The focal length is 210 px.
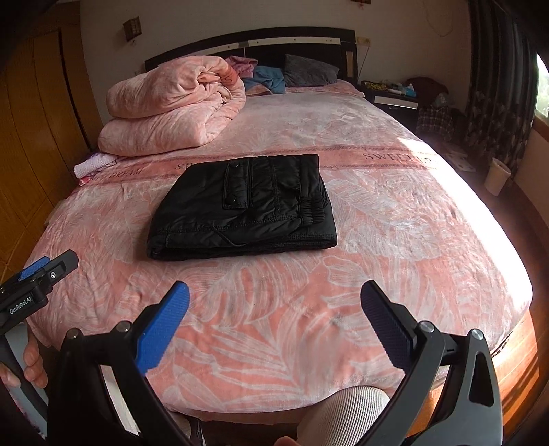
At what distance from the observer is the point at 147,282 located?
0.33 metres

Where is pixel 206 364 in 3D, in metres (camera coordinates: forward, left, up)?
(0.221, 0.092, -0.185)

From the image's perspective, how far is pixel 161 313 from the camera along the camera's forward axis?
0.262ft

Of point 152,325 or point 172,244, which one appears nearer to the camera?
point 152,325

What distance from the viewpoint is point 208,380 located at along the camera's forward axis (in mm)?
203

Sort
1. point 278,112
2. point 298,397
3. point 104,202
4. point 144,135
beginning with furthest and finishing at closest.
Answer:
point 278,112 > point 144,135 > point 104,202 > point 298,397

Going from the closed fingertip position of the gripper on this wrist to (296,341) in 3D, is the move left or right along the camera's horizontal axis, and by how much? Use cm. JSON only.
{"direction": "right", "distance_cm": 2.7}

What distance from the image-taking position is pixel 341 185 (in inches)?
18.42

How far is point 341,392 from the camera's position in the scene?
0.19 m

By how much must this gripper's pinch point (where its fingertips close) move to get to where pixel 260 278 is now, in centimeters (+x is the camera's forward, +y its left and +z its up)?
(19.4, 2.5, -4.8)

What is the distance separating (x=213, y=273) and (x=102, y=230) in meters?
0.40

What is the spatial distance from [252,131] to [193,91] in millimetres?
296

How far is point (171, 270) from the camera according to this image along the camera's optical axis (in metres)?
0.34

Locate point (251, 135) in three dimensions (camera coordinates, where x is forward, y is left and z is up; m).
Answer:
(0.725, 0.089, 0.330)

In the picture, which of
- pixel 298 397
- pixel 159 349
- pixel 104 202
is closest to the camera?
pixel 159 349

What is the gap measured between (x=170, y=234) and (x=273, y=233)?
6.51 inches

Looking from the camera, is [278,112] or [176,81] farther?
[278,112]

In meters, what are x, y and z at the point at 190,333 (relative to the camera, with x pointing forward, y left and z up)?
(0.261, 0.125, -0.160)

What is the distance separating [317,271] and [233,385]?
0.21 m

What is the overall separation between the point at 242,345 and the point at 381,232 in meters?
0.31

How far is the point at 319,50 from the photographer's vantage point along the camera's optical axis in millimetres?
1297

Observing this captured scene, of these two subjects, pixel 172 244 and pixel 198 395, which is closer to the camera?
pixel 198 395

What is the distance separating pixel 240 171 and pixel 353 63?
5.938ft

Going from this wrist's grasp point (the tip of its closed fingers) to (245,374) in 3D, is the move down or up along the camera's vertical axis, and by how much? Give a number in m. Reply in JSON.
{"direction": "down", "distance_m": 0.148}

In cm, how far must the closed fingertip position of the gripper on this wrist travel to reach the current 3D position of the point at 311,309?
17.7

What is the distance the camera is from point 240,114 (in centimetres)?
95.2

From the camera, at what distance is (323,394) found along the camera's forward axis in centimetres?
18.8
